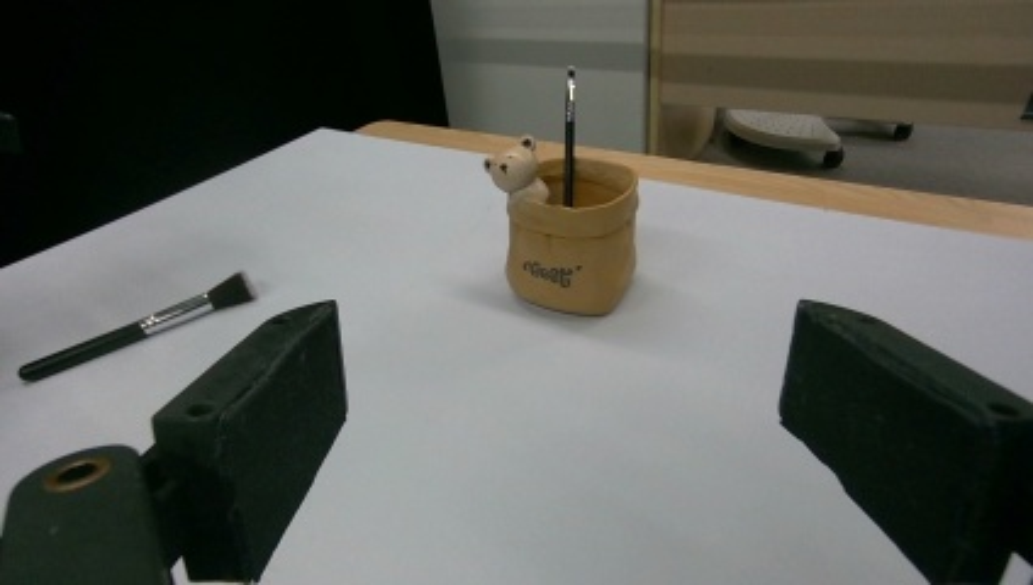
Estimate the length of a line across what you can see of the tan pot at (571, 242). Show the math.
True span ≈ 7.2 cm
Edges: (511, 233), (633, 238)
Apparent span = √((633 − 511)² + (238 − 233)²) = 122 px
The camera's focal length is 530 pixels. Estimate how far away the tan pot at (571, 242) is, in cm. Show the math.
Distance from the camera = focal length × true span ÷ apparent span = 530 × 7.2 ÷ 122 = 31.3 cm
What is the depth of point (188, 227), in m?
0.50
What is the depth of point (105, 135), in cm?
112.6
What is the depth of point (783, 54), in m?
1.30
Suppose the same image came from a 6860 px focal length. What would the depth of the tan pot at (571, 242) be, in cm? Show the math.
Distance from the camera = focal length × true span ÷ apparent span = 6860 × 7.2 ÷ 122 = 404.9 cm
